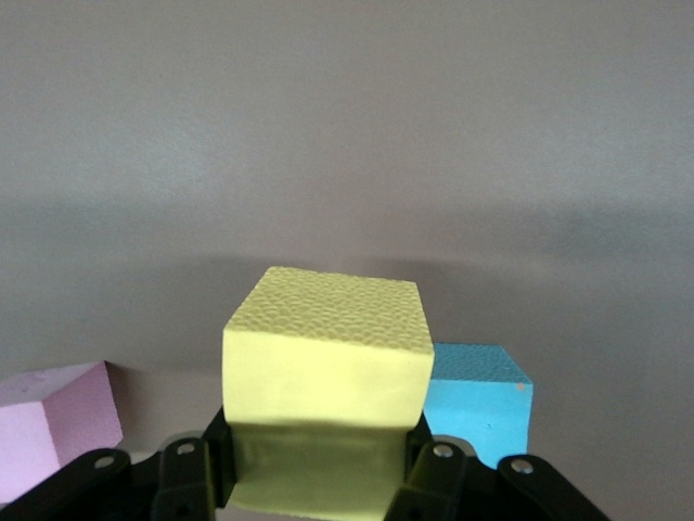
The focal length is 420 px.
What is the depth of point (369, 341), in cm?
12.0
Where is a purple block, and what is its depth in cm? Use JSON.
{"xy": [59, 417], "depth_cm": 24.3}
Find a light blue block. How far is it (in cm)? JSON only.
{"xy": [478, 404], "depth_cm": 22.5}
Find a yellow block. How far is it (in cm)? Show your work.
Pixel: (329, 357)
Edge pixels: (223, 383), (422, 407)
Span in pixels = sqrt((422 - 223)^2 + (407 - 383)^2) = 200 px
Physical span ≈ 5.9 cm
Distance = focal length * physical span / span in pixels = 420 * 5.9 / 200 = 12.4 cm
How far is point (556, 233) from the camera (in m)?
0.266
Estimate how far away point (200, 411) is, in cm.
29.3
